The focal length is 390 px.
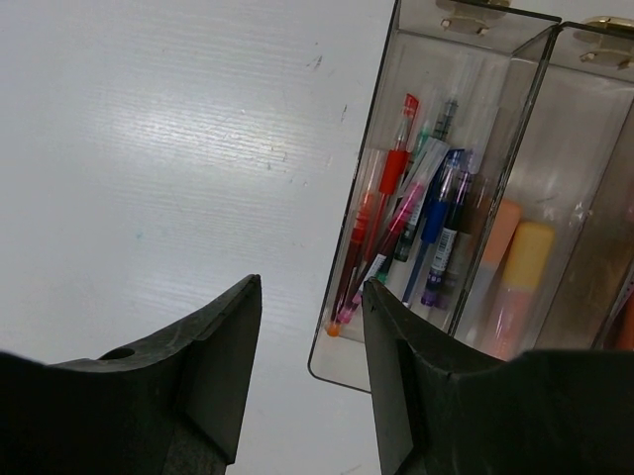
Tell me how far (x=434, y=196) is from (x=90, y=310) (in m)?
0.29

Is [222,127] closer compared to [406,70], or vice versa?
[406,70]

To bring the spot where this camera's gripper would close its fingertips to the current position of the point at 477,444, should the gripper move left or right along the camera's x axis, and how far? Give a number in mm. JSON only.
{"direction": "right", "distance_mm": 23}

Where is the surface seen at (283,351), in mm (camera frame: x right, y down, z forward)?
(-34, 94, 311)

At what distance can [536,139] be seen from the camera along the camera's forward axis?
0.25 meters

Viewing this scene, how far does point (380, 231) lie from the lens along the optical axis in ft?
0.89

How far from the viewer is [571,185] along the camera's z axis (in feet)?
0.84

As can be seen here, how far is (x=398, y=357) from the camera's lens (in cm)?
7.6

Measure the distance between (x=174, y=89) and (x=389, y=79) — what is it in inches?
5.95

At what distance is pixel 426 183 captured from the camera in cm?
25.3

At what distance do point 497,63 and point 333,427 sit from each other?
0.30 m

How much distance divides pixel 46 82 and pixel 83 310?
18.2cm

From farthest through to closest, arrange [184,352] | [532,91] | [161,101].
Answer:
[161,101], [532,91], [184,352]

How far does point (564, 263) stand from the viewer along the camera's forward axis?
267 mm

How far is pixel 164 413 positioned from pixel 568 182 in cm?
27.7

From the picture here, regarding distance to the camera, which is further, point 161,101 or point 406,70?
point 161,101

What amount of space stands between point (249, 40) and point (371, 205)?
5.51 inches

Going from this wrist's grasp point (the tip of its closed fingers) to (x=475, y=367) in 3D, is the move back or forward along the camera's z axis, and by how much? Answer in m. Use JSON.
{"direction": "back", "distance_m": 0.082}

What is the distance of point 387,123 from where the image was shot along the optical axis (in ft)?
0.86

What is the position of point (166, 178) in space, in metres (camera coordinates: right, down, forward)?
(-0.119, -0.042, 0.291)

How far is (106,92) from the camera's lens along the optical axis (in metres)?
0.28

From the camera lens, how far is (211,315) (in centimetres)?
10.2

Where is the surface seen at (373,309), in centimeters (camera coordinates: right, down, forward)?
(1.4, 2.2, 11.5)

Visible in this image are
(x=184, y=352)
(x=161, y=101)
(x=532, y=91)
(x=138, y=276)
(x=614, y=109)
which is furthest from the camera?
(x=138, y=276)

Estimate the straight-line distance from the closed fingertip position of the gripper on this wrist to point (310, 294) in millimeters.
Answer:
151

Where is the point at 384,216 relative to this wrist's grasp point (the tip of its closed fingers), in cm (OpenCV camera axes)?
(4.7, -3.2, 12.1)
